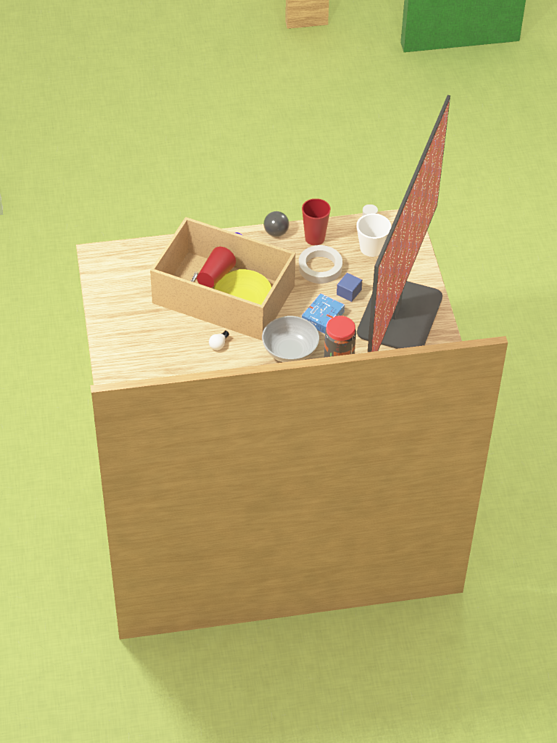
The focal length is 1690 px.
Camera distance of the bowl at column 290, row 339, in meters? Format: JSON
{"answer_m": 4.14}

Which is at less depth: the monitor at column 392, row 292 or the point at column 450, row 81? Format: JSON
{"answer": "monitor at column 392, row 292"}

Checking: how far is the cup at column 315, row 220 from my camera right now, in meters? Format: JSON
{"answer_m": 4.26}

Say how far the point at column 83, row 695 is from the monitor at column 392, row 292. I need it in meters. Format: JSON
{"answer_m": 1.32}

distance camera the block at column 349, row 286
I need it in meters. Format: JSON
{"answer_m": 4.20}

The point at column 157, row 672 is how far from the cup at column 315, row 220, in meters? Format: JSON
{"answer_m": 1.23}

